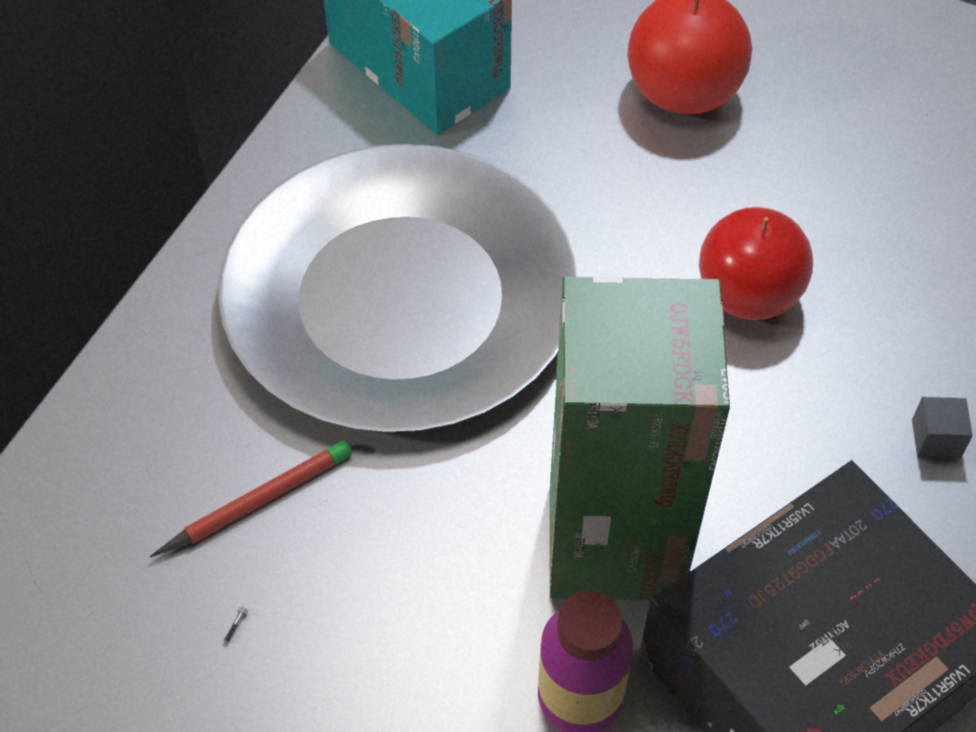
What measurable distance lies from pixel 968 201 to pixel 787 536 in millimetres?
327

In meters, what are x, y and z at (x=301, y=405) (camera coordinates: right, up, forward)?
(-0.106, -0.023, 0.849)

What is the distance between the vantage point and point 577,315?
0.669 metres

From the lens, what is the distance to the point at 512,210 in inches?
36.93

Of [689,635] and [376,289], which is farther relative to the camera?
[376,289]

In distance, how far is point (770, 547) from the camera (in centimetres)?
74.4

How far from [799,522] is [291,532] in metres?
0.277

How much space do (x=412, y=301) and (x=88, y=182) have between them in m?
0.712

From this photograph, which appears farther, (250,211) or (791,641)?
(250,211)

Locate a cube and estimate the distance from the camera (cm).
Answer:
(942, 427), 83.5 cm

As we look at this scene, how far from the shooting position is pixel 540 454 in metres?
0.855

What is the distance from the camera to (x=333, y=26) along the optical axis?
1021mm

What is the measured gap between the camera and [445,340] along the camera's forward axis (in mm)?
895

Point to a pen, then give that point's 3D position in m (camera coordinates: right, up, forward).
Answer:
(257, 497), at (-0.128, -0.073, 0.829)

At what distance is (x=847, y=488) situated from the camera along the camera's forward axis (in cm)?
76.3

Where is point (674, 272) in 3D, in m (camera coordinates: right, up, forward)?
(0.116, 0.058, 0.929)

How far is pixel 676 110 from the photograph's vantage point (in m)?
0.979

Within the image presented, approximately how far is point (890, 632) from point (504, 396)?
0.253m
